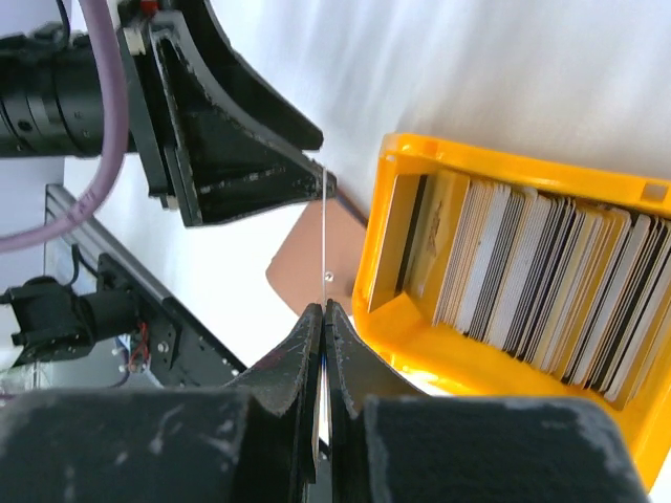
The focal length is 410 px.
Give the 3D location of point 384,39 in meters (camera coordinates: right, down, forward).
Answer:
(0.034, -0.149, 0.282)

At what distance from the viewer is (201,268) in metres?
0.452

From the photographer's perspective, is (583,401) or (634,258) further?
(634,258)

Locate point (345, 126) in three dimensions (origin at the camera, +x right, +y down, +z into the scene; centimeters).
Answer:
(0.8, -9.8, 31.1)

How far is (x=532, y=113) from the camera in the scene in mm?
234

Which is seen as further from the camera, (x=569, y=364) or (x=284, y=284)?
(x=284, y=284)

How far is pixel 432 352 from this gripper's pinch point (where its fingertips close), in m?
0.100

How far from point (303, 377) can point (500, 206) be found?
0.557ft

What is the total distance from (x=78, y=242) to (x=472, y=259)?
0.622 meters

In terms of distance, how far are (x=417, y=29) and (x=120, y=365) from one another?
0.583 m

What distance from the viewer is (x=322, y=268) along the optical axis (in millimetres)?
325

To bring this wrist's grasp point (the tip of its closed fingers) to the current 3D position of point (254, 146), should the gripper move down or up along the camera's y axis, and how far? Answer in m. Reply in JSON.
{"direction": "up", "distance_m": 0.077}

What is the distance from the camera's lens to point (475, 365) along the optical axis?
0.215m

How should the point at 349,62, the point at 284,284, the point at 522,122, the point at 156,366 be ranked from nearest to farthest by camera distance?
1. the point at 522,122
2. the point at 349,62
3. the point at 284,284
4. the point at 156,366

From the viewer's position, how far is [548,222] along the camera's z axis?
0.202 metres

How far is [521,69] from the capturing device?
0.233 m

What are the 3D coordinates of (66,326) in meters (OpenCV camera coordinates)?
(-0.294, 0.078, 0.444)

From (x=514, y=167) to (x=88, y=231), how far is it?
615mm

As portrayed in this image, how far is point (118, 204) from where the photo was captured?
54.7cm

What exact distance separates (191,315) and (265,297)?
0.146 m

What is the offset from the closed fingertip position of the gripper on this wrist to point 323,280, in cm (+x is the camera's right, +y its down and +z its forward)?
(-0.6, 0.0, 17.7)

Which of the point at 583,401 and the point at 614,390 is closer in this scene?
the point at 583,401

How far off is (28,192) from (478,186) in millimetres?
739

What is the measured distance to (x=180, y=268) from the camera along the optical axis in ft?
1.565

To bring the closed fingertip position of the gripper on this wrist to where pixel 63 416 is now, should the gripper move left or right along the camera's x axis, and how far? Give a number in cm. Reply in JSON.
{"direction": "left", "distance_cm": 1.8}

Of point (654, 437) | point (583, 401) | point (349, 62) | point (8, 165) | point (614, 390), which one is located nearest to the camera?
point (583, 401)

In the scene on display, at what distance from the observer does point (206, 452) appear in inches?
1.20
